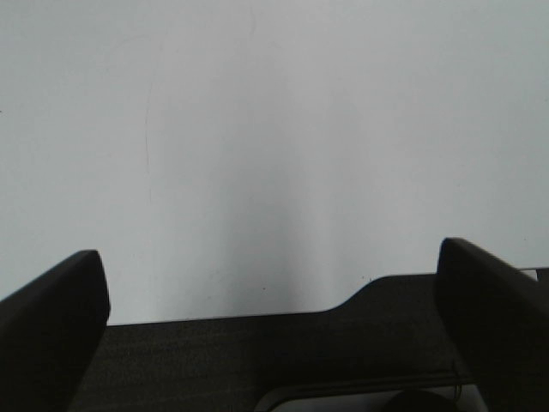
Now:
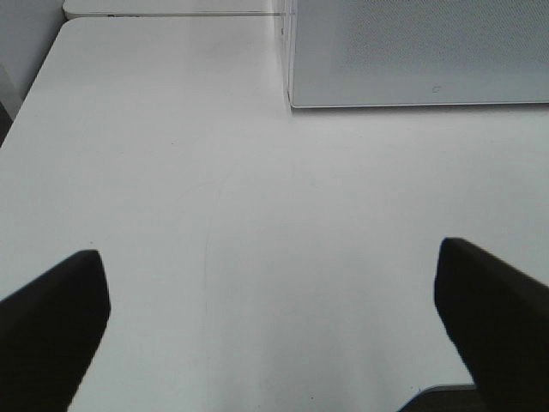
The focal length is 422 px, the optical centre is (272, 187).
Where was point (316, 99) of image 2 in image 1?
out of view
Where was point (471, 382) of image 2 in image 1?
[422, 272]
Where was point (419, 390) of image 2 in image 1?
[370, 280]
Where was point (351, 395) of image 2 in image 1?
[303, 285]
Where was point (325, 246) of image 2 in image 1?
[287, 124]
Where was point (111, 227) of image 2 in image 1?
[22, 89]
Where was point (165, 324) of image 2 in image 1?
[102, 212]
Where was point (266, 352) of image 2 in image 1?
[217, 243]
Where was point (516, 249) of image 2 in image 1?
[493, 133]
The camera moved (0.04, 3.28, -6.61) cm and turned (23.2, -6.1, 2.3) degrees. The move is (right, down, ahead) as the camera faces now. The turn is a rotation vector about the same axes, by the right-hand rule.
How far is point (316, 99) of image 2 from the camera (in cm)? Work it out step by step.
Match in image 1: out of view, so can't triangulate
Depth: about 51.2 cm
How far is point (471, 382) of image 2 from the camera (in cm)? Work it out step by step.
Match in image 1: (422, 272)
Lens distortion: small
Without the rotation = (422, 272) rotated by (-23.2, 6.1, -2.3) degrees = (519, 479)
Shift in y = 479 - 382 = 97 px
Pixels from centre = 479 - 187 = 292 px
Depth = (focal length * move down - pixels from centre * move ahead) / shift = (422 * 3.28 - 292 * (-6.61)) / 97 = (1384.16 - (-1930.12)) / 97 = 3314.28 / 97 = 34.2 cm
